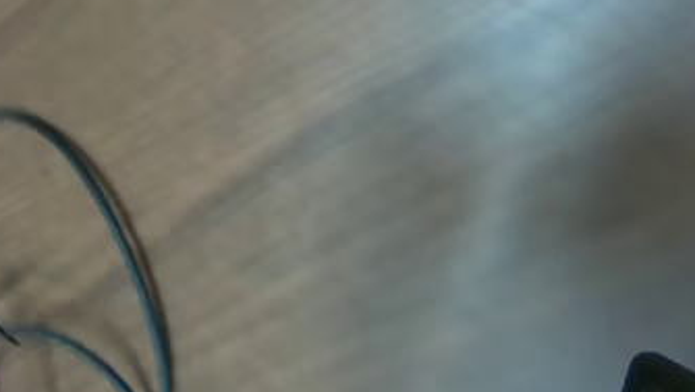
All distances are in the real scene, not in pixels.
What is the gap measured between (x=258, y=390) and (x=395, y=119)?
4.38 inches

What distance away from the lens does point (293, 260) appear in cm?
23.3

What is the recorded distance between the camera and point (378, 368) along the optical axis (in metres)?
0.23

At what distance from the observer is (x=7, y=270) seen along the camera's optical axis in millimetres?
285

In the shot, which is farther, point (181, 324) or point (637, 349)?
point (181, 324)

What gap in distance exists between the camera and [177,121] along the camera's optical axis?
0.24 m

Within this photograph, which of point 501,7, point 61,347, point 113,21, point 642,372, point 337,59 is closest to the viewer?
point 642,372

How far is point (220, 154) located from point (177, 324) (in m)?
0.07

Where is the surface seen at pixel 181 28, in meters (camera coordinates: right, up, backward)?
(-0.059, 0.060, -0.233)

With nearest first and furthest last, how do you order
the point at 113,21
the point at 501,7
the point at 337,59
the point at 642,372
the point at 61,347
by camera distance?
1. the point at 642,372
2. the point at 501,7
3. the point at 337,59
4. the point at 113,21
5. the point at 61,347

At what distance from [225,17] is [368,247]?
92mm

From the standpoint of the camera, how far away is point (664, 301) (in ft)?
0.63

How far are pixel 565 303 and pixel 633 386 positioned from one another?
107 mm

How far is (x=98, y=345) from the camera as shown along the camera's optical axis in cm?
27.2

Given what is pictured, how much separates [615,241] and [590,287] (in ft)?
0.05

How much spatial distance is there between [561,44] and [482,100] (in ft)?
0.09

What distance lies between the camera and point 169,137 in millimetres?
243

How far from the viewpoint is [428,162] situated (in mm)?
210

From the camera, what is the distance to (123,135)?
25.1cm

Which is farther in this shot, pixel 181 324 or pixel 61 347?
pixel 61 347

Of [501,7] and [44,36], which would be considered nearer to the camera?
[501,7]

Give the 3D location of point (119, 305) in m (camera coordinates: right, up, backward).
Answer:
(-0.091, -0.043, -0.265)

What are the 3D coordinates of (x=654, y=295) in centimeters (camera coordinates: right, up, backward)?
(8.4, -2.7, -19.4)
